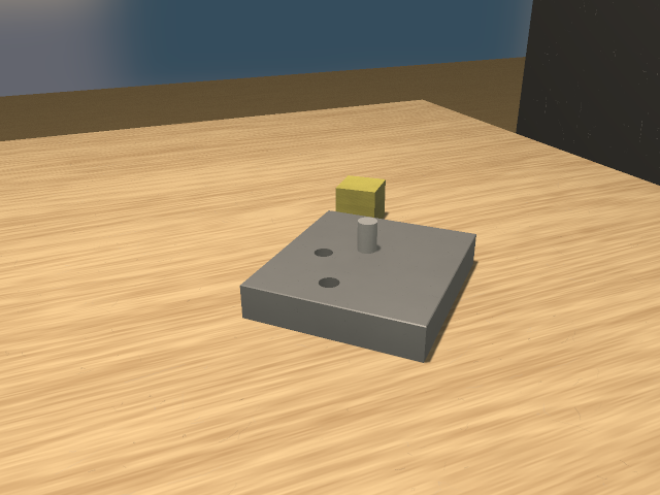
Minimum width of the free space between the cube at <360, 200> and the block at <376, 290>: 0.9 inches
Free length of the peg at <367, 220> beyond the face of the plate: 0.8 inches
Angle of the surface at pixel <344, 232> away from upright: 90 deg
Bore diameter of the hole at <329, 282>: 0.5 inches
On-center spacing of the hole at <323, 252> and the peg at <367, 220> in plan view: 1.1 inches
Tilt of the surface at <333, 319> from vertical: 0 deg
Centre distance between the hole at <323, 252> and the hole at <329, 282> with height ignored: 1.5 inches
